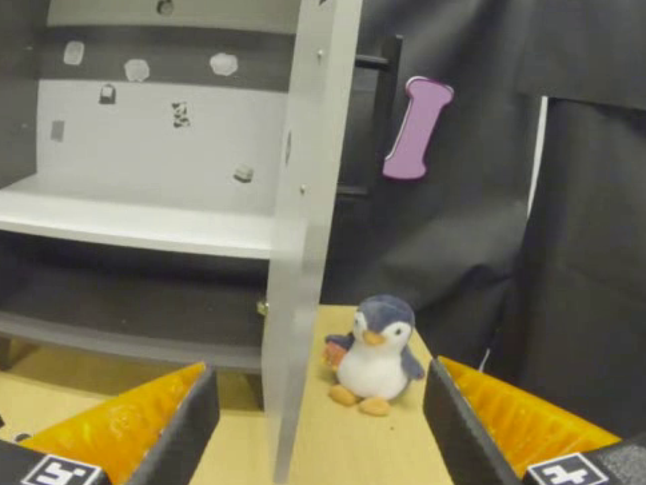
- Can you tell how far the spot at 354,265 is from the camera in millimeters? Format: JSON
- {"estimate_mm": 1141}
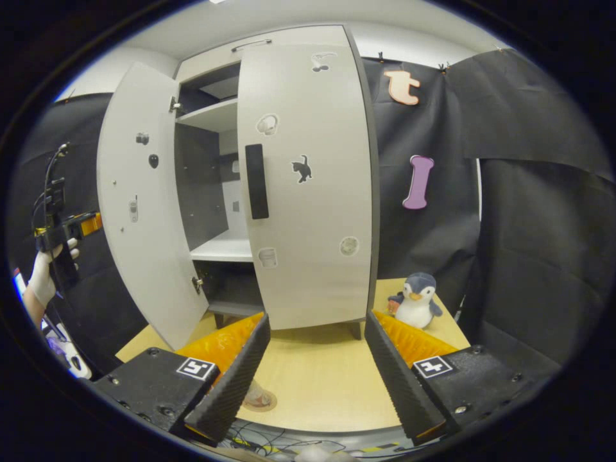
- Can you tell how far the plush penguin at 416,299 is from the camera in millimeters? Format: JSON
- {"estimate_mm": 513}
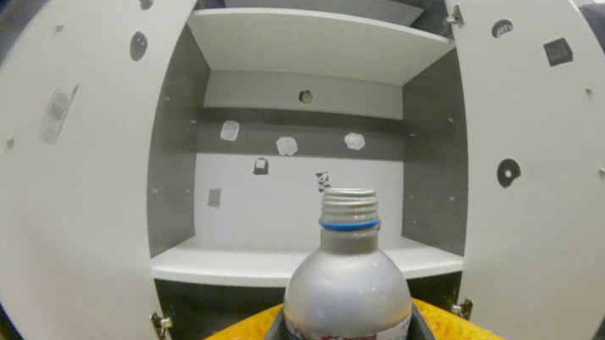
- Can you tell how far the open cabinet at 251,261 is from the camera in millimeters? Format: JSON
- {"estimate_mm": 362}
